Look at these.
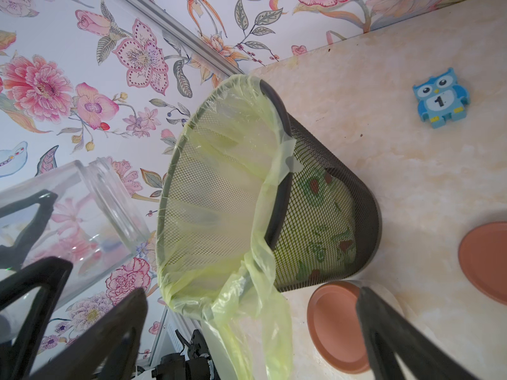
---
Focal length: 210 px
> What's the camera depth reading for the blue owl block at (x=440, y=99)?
About 11.7 inches.
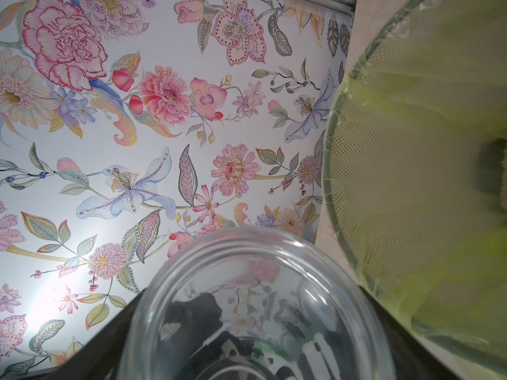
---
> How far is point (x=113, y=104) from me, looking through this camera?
About 19.6 inches.
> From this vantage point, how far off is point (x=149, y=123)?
About 21.0 inches.
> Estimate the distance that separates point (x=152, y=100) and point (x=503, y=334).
About 24.7 inches.
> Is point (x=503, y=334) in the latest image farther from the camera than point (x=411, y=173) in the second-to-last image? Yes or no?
No.
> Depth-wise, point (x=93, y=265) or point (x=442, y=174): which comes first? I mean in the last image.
Point (x=442, y=174).
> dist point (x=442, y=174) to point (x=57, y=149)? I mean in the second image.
About 28.9 inches.
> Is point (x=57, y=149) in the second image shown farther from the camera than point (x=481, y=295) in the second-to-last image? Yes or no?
Yes.
